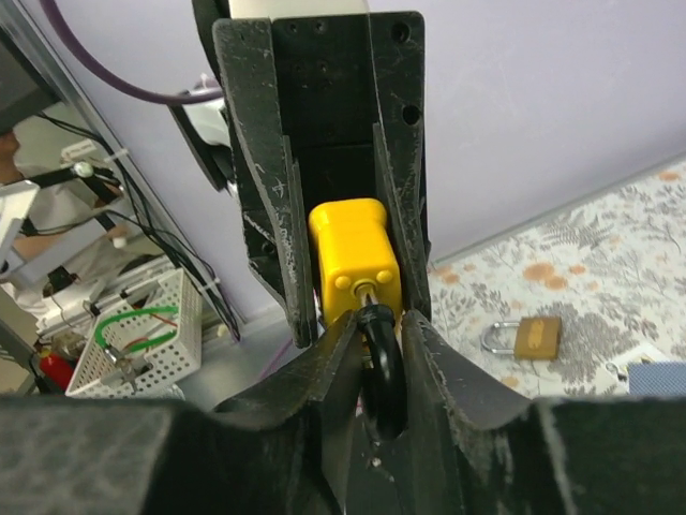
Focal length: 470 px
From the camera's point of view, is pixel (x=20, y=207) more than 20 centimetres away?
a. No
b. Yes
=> b. Yes
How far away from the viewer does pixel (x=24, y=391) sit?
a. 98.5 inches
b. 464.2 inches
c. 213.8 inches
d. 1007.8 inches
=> a. 98.5 inches
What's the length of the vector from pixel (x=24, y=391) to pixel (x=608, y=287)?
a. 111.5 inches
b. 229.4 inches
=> a. 111.5 inches
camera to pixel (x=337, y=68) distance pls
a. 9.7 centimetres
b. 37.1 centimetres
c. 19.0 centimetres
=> c. 19.0 centimetres
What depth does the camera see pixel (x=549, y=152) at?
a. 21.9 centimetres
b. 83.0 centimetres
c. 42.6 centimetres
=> b. 83.0 centimetres
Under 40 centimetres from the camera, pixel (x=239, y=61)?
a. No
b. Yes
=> b. Yes
